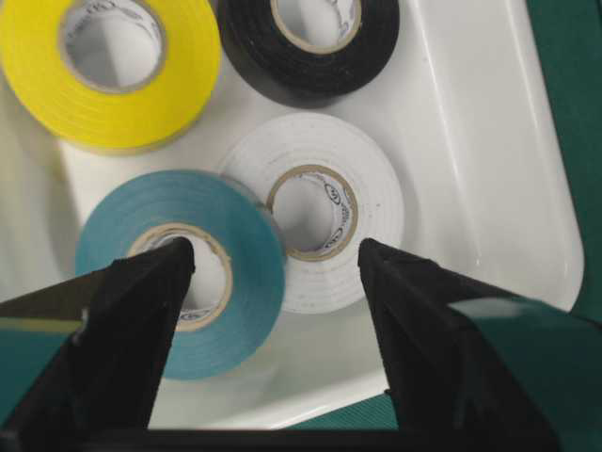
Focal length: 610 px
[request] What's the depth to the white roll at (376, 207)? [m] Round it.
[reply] 0.24 meters.
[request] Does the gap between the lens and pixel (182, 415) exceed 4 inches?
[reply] Yes.
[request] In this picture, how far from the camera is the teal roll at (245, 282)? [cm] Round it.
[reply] 20 centimeters.
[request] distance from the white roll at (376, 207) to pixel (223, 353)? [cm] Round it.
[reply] 8 centimeters.
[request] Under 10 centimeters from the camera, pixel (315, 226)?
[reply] No.
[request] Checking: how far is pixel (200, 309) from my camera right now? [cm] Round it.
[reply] 22 centimeters.
